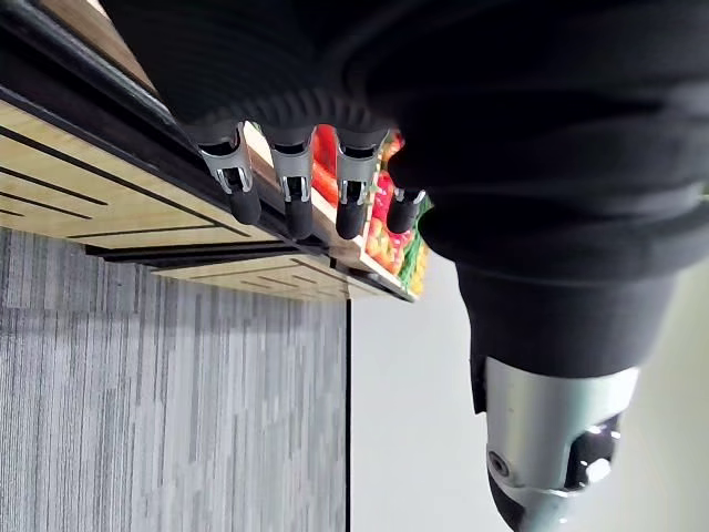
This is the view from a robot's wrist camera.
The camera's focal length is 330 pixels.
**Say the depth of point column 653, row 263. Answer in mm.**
54

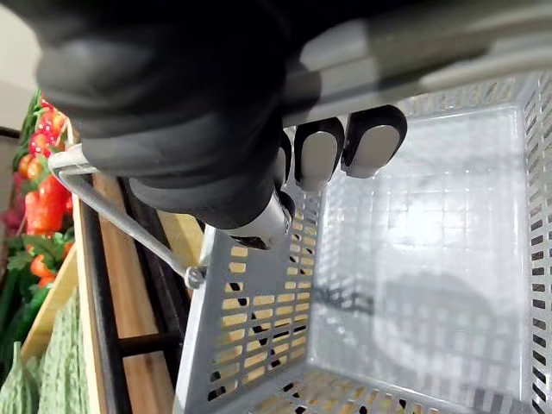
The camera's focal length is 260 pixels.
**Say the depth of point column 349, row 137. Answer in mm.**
96

